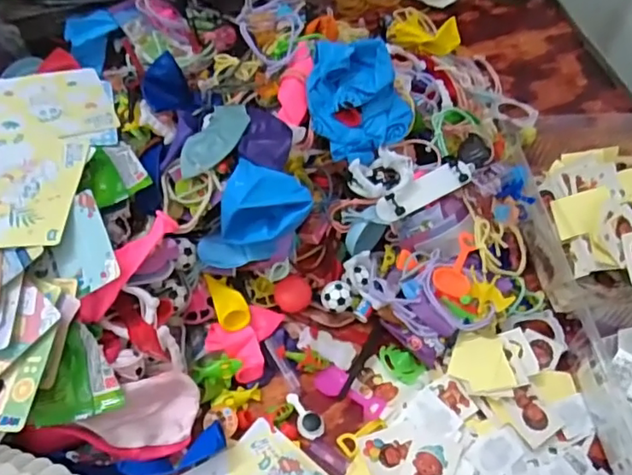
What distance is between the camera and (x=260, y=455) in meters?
0.349

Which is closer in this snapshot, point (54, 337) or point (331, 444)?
point (54, 337)

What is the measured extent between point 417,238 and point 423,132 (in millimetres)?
85

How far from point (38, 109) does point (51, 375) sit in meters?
0.195

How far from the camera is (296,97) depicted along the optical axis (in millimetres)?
423

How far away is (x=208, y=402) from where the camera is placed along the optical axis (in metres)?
0.368

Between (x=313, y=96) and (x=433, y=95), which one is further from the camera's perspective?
(x=433, y=95)

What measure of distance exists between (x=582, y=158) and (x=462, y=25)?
258 millimetres

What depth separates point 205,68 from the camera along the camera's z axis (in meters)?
0.436

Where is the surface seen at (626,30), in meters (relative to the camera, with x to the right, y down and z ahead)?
(0.562, -0.375, 1.049)

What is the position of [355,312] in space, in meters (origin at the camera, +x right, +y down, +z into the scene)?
(0.028, 0.053, 0.410)

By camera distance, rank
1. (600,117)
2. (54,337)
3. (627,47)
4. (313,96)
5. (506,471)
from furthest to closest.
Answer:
1. (627,47)
2. (600,117)
3. (313,96)
4. (506,471)
5. (54,337)

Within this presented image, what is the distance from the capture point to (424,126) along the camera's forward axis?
1.467 ft

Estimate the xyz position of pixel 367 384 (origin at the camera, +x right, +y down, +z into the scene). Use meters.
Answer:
(0.035, 0.100, 0.392)

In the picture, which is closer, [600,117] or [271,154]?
[271,154]

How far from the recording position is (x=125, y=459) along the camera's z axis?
33.1 cm

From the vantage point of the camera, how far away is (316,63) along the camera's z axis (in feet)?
1.383

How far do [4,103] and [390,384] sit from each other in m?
0.327

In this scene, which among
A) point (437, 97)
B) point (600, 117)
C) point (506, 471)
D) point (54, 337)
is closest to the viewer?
point (54, 337)

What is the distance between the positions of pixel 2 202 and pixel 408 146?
27.7cm

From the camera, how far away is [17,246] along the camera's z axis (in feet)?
1.083

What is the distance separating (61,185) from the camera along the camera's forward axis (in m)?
0.356

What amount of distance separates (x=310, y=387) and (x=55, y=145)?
0.233 m
